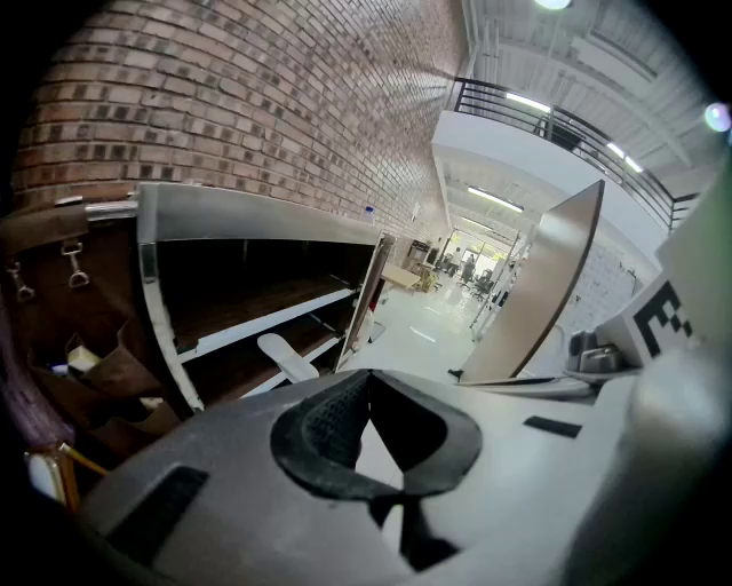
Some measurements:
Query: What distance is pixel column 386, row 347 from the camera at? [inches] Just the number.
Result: 68.4
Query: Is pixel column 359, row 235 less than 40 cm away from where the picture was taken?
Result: No.
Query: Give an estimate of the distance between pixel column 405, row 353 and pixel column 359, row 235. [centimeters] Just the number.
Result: 150.3
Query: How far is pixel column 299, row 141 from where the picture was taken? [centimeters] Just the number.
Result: 64.4
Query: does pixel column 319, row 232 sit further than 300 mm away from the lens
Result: Yes.
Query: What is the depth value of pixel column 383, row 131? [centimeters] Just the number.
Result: 105.4
